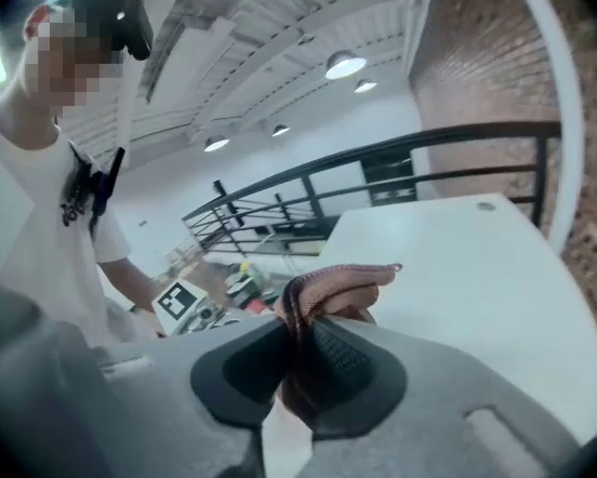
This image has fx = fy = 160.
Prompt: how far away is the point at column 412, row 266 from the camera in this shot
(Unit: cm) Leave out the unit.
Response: 31.3

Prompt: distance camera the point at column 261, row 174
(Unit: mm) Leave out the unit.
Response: 5520

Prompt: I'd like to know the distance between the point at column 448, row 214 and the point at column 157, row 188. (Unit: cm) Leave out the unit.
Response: 454.5

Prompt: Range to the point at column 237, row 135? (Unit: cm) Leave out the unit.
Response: 460.5

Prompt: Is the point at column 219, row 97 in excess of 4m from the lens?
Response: No.

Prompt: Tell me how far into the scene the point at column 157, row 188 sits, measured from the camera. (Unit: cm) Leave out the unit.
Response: 292.7

